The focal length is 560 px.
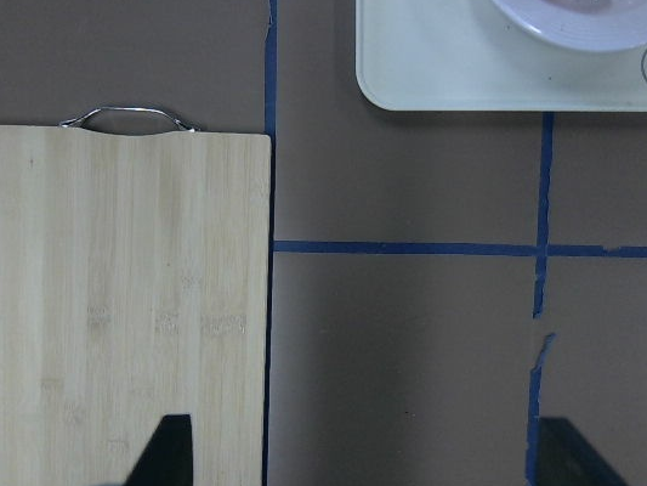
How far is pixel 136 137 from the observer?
468 mm

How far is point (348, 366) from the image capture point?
49.5cm

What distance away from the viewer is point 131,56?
0.47 m

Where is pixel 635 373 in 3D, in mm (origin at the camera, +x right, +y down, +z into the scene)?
(276, 116, 504)

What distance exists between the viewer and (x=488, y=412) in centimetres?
50.1

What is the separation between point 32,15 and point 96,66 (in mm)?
68

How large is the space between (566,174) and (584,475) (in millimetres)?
416

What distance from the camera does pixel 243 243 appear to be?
47.4 cm

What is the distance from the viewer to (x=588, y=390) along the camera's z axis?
0.50 meters

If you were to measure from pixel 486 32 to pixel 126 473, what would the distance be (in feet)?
1.60

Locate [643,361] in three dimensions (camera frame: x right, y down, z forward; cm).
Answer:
(28.3, 10.5, 50.4)

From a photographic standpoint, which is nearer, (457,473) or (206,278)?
(206,278)

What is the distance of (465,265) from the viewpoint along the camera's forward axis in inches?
19.40

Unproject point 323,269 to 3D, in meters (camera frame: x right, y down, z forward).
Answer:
(0.000, 0.023, 0.489)

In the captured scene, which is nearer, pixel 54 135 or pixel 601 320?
pixel 54 135

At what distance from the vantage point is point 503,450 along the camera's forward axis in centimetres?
50.4

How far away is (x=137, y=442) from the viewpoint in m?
0.48

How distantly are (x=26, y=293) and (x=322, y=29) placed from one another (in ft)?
1.10

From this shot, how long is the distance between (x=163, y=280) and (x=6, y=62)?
0.23 meters

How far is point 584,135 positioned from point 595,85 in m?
0.04
